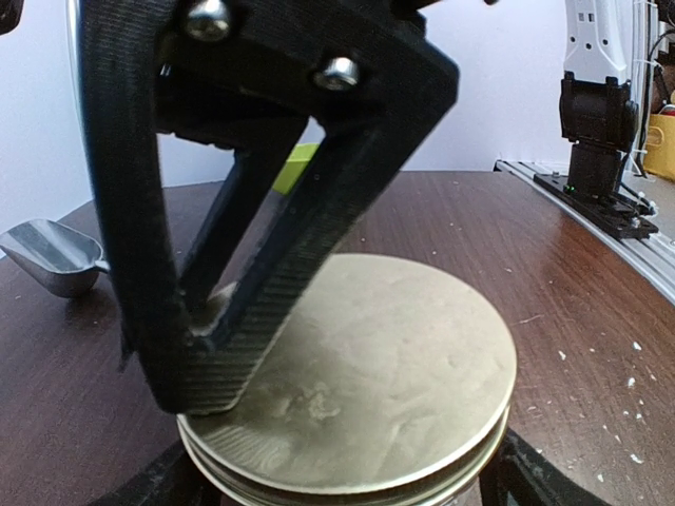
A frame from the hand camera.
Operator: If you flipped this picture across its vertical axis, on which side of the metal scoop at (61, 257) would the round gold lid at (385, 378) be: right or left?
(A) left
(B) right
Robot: (A) left
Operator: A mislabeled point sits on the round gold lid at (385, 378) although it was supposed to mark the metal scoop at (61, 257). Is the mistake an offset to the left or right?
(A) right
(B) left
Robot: (A) right
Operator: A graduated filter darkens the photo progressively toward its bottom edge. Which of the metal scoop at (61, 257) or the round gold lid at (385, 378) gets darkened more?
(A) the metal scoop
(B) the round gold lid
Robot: (B) the round gold lid
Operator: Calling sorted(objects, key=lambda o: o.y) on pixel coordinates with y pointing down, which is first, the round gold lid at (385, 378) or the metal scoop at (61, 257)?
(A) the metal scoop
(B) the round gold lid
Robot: (A) the metal scoop
